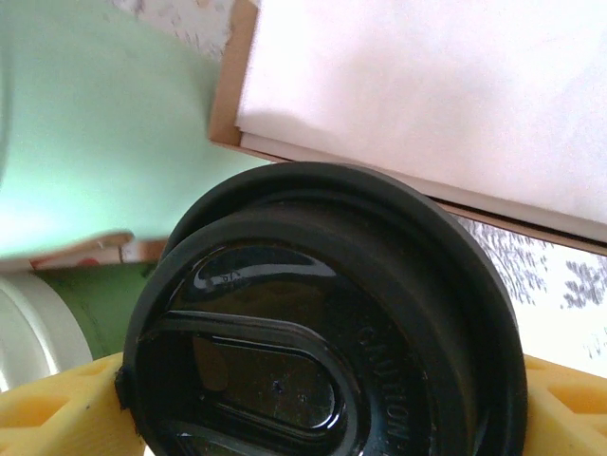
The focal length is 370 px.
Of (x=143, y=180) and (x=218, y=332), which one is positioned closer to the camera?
(x=218, y=332)

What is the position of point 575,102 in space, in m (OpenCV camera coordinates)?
(0.088, -0.041, 0.120)

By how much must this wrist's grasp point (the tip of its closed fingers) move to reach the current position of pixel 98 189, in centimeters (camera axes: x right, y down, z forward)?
(-6.9, -4.8, 2.6)

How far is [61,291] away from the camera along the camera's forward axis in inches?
6.00

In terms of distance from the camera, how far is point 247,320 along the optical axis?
72mm

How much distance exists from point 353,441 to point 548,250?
139mm

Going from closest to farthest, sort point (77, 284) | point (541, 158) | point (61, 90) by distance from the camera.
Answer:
point (61, 90)
point (541, 158)
point (77, 284)

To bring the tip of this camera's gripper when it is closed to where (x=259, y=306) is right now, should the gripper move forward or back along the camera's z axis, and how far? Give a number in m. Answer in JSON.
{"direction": "back", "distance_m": 0.021}

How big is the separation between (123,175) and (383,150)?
3.83 inches

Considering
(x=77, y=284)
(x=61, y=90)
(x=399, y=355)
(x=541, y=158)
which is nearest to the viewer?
(x=399, y=355)

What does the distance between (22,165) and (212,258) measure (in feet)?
0.212

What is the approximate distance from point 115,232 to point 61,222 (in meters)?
0.027

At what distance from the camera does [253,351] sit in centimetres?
7.5

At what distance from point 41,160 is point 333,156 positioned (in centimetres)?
10.3

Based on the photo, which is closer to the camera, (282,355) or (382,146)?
(282,355)

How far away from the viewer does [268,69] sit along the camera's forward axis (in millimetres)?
164

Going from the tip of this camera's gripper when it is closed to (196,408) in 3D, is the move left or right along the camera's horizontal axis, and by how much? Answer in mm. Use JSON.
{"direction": "left", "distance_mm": 25}

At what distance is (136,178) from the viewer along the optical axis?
131mm

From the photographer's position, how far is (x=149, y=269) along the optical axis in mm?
204

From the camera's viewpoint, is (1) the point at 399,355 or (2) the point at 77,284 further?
(2) the point at 77,284

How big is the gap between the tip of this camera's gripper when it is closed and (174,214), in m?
0.099

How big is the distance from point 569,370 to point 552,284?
10.1 centimetres

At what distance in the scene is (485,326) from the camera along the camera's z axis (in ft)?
0.218

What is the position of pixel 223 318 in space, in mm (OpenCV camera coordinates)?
(-17, 18, 74)

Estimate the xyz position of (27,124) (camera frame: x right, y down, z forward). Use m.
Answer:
(-0.072, -0.026, 0.094)

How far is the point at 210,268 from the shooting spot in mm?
74

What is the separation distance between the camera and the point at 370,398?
65 mm
